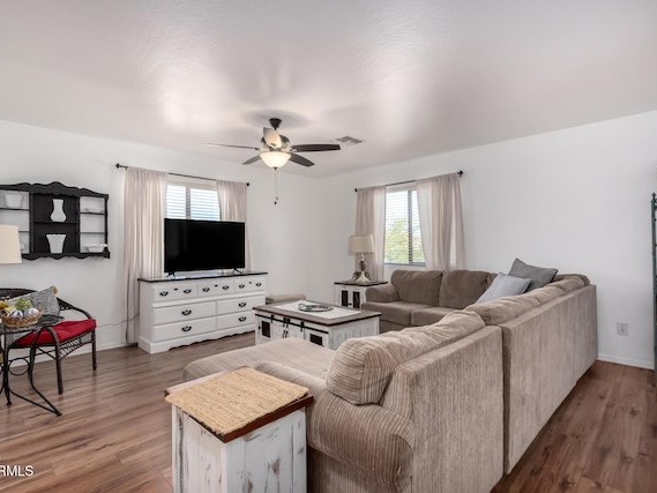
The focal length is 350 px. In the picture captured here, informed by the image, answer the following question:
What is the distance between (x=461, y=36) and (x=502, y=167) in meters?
2.72

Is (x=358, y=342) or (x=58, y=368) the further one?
(x=58, y=368)

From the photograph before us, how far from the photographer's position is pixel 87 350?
4.04 m

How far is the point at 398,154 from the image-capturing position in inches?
198

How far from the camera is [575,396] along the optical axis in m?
2.91

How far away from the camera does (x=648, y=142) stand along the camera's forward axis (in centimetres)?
353

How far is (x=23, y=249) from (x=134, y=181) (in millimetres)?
1348

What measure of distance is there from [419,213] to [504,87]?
8.24 ft

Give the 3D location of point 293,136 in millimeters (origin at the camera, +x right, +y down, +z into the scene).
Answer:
(-407, -1284, 4094)

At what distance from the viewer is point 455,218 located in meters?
4.80

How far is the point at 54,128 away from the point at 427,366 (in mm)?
4533

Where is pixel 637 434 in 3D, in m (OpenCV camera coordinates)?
(2.00, 1.22, 2.31)

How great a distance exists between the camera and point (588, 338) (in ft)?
10.7

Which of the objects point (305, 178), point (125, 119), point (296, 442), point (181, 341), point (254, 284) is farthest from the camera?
point (305, 178)

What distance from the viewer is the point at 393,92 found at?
2932mm

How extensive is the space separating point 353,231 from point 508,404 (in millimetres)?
4561

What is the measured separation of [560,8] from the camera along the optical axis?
74.9 inches

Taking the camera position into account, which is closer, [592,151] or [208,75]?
[208,75]

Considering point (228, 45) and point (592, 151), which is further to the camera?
point (592, 151)

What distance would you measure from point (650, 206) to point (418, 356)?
3623mm

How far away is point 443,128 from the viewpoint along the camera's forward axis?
154 inches

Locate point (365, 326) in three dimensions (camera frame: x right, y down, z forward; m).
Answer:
(0.34, 0.73, 3.23)

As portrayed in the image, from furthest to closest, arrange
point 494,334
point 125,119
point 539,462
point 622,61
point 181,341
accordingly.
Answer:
1. point 181,341
2. point 125,119
3. point 622,61
4. point 539,462
5. point 494,334
